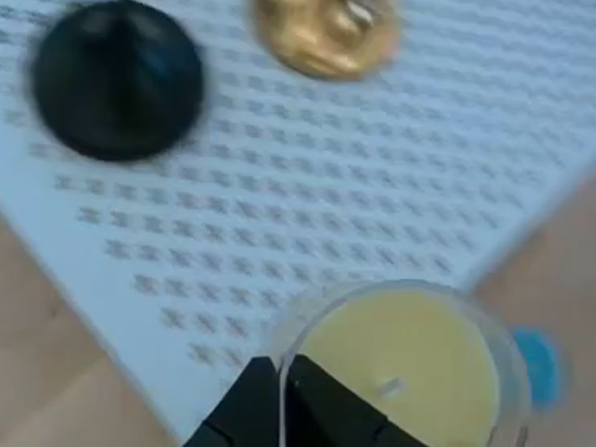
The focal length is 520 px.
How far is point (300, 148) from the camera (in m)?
0.208
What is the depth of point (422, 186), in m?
0.213
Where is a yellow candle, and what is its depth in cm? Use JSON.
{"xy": [402, 350], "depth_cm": 12.2}
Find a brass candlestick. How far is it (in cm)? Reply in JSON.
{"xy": [327, 31], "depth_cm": 21.1}
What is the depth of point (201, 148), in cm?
20.0
